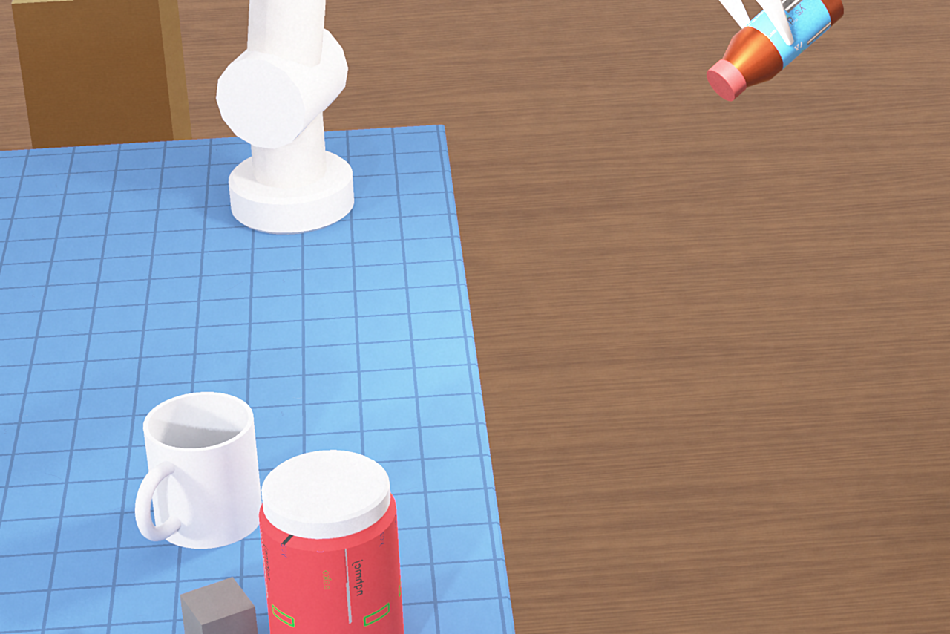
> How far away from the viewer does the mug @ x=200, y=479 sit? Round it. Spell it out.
one hundred forty-nine centimetres
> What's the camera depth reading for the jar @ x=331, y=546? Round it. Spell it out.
one hundred thirty-two centimetres
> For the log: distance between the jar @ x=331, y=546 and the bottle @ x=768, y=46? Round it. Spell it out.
fifty-nine centimetres
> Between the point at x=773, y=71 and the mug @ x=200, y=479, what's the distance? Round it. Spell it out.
fifty-five centimetres
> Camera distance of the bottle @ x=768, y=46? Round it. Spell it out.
one hundred sixty-nine centimetres
